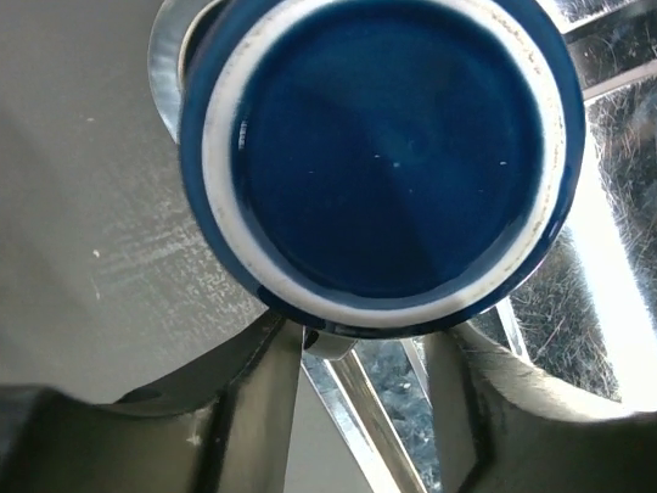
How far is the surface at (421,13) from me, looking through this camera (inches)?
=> The depth is 3.1 in.
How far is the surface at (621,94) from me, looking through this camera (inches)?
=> The depth is 6.5 in.
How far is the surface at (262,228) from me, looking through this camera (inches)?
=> The depth is 3.8 in.
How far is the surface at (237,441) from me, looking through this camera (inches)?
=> The depth is 3.2 in.
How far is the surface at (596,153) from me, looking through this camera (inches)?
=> The depth is 6.8 in.
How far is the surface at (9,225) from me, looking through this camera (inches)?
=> The depth is 7.4 in.
